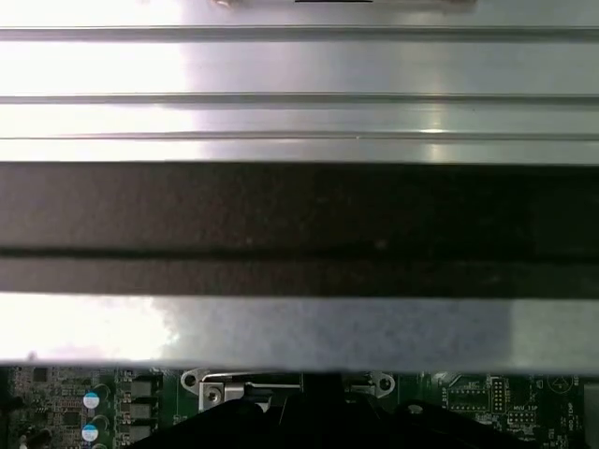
pixel (97, 41) z distance from camera (metres):
0.213
pixel (337, 114) distance from pixel (476, 392) (metres):
0.162
pixel (161, 426) z-depth (metres):
0.179
depth reading for pixel (337, 114) (metres):
0.212
pixel (458, 378) ↔ pixel (560, 51) distance (metres):
0.191
